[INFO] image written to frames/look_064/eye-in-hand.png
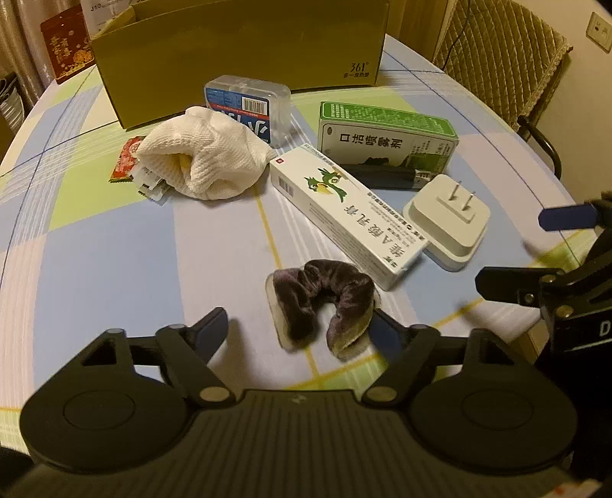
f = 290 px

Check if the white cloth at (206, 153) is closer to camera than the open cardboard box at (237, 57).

yes

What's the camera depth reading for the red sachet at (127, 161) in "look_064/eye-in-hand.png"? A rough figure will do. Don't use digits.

twenty-four centimetres

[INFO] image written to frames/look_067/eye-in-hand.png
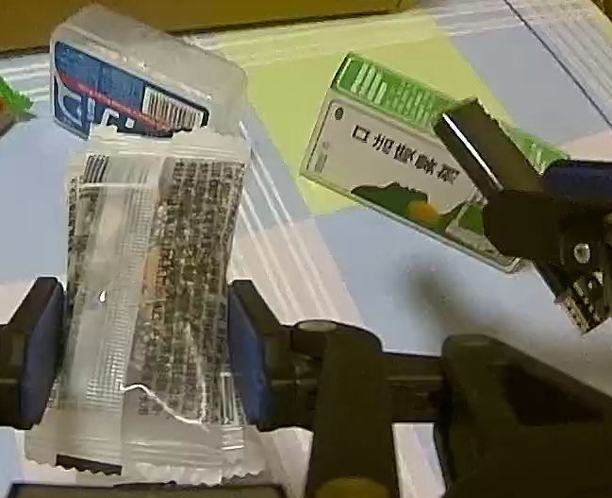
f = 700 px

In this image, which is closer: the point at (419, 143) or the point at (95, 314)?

the point at (95, 314)

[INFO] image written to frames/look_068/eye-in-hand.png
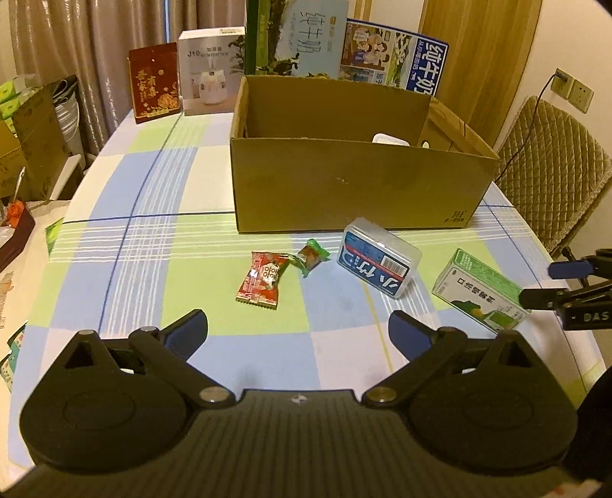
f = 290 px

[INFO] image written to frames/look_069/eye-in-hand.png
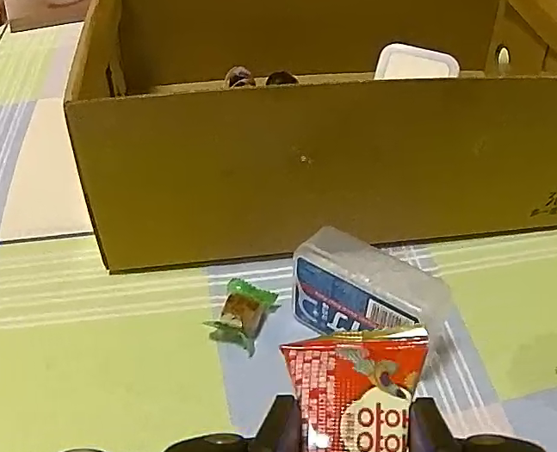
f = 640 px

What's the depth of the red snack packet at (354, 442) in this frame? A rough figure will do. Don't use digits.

fifteen centimetres

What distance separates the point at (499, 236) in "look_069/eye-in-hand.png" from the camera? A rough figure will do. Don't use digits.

forty-three centimetres

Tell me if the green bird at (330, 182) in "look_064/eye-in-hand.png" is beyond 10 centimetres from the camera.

yes

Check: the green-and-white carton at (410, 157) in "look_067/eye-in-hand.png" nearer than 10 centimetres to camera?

no

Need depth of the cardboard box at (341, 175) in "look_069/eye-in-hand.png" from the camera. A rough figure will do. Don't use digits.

thirty-seven centimetres

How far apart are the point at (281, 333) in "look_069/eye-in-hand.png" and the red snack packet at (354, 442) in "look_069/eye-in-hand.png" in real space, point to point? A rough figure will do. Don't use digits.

twenty-three centimetres

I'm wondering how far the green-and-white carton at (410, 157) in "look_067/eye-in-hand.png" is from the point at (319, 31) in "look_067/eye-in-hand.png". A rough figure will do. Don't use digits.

thirteen centimetres

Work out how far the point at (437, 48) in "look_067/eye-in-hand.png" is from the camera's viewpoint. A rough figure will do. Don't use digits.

forty-two centimetres

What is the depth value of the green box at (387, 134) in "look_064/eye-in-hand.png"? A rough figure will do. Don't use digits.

twenty centimetres

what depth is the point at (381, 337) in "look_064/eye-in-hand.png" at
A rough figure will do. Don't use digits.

thirteen centimetres

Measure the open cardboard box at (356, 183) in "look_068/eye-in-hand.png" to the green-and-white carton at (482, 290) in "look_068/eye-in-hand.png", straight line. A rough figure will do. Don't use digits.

eighteen centimetres

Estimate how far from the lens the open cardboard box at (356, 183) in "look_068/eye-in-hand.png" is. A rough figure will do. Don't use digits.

thirty centimetres

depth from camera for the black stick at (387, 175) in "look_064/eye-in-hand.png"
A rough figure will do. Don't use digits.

twenty-three centimetres

